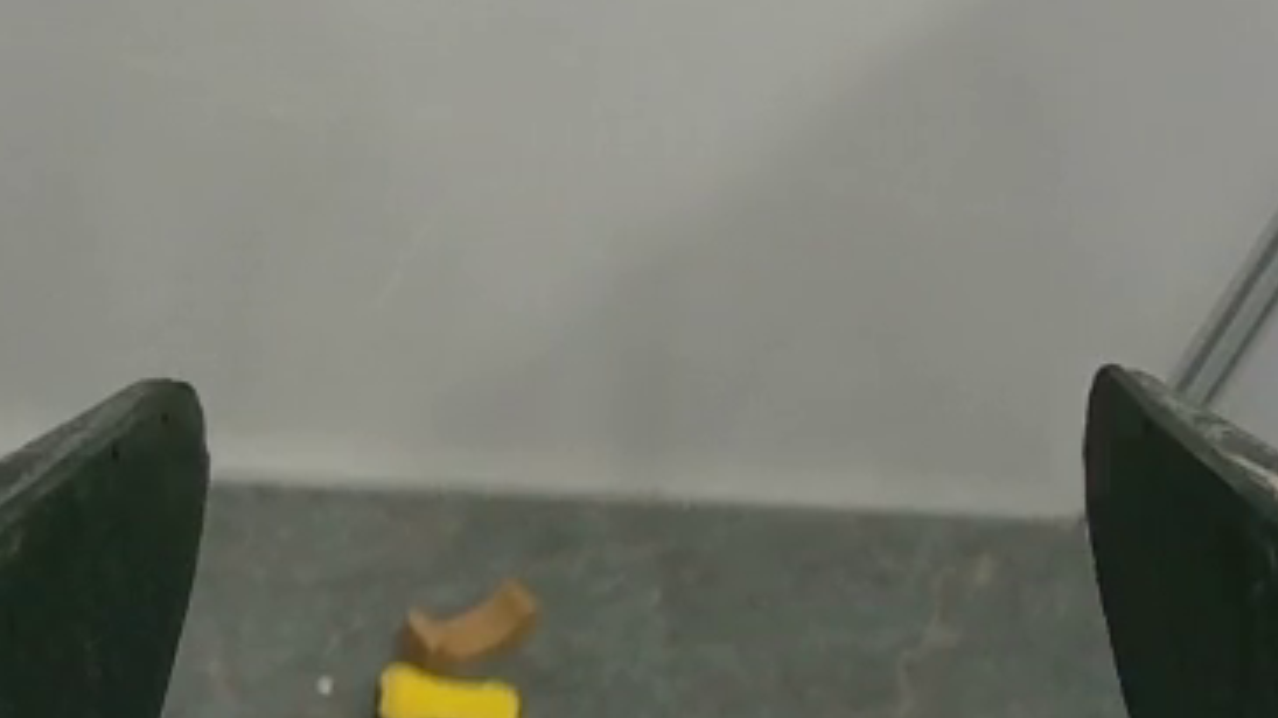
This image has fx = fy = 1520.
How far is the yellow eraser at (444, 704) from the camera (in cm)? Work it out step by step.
Actual span ≈ 7.0 cm
Opposite edges: (380, 695), (519, 716)
Apparent span = sqrt((519 - 380)^2 + (716 - 695)^2) = 141 px
Depth = focal length * actual span / apparent span = 1520 * 7.0 / 141 = 75.5 cm
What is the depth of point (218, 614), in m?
0.77
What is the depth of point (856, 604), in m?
0.98
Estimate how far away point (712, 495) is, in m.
1.02
